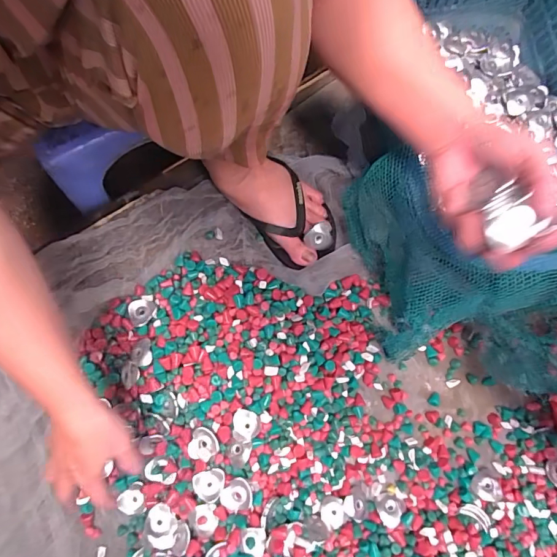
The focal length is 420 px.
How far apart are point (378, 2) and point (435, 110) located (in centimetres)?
10.0

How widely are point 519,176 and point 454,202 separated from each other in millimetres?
47

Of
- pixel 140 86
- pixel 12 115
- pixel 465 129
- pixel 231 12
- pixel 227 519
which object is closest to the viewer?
pixel 231 12

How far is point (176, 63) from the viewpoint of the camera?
0.222m

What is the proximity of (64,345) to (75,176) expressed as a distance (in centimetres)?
28.5

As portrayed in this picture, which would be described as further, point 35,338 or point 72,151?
point 72,151

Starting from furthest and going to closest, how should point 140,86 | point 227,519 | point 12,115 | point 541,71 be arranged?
point 541,71 → point 227,519 → point 12,115 → point 140,86

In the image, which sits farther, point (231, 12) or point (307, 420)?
point (307, 420)

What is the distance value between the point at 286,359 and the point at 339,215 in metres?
0.212

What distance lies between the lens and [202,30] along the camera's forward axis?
0.203m

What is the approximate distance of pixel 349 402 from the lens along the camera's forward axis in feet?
1.740

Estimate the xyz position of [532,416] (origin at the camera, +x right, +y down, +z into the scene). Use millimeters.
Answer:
(320, 174, 526)

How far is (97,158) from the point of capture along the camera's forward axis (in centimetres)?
55.3

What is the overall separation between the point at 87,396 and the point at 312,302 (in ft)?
0.912

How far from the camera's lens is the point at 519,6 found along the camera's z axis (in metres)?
0.614

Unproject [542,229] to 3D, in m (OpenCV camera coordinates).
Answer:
(0.186, -0.035, 0.294)

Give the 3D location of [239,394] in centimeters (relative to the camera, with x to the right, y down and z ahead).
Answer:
(-4.6, 13.8, 49.7)

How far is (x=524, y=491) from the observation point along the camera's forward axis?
0.506m

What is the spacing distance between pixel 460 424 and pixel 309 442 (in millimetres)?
196

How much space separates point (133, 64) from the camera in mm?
225

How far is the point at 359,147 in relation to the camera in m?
0.551

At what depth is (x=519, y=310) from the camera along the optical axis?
17.32 inches

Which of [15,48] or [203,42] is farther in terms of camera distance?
[15,48]
